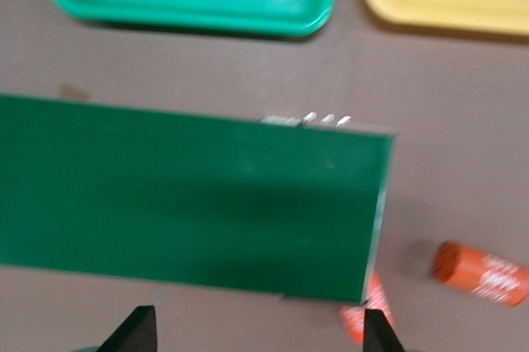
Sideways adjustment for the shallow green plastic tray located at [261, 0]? About 1.2 centimetres to the left.
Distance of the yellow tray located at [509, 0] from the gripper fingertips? approx 36.7 centimetres
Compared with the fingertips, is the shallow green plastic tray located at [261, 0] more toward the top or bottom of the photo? The shallow green plastic tray located at [261, 0] is closer to the top edge than the fingertips.
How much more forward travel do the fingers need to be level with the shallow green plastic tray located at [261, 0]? It's 19.5 centimetres.
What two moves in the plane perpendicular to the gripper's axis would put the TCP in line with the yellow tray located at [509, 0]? It's 22.3 centimetres to the right and 21.8 centimetres up.
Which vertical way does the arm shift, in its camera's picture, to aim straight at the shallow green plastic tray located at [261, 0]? It's up.
